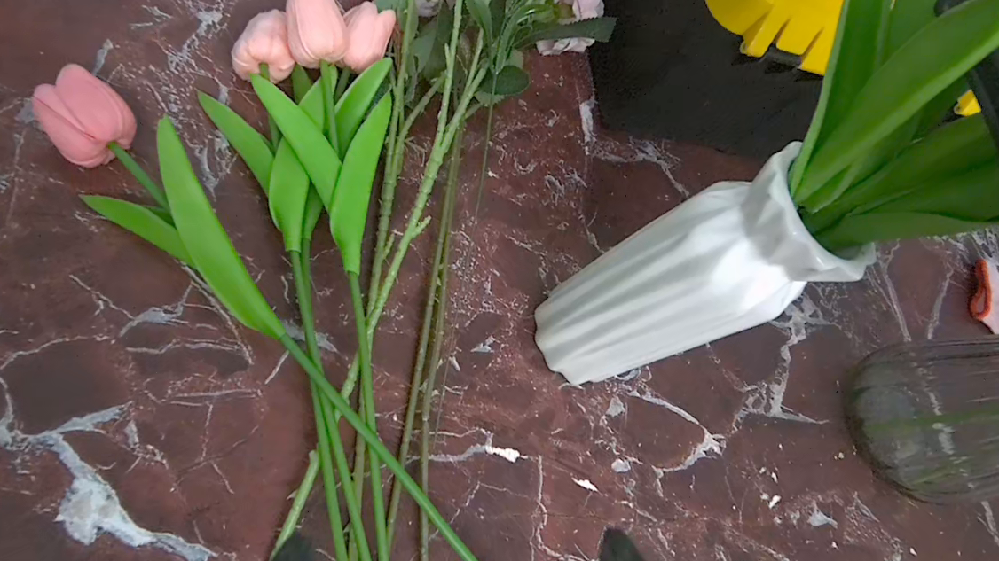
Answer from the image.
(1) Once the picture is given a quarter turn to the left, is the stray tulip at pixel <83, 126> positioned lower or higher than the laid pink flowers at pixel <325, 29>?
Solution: Lower
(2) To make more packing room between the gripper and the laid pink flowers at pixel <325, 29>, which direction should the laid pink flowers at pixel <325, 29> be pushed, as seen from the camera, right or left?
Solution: Left
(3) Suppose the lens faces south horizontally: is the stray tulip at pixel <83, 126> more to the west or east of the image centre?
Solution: East
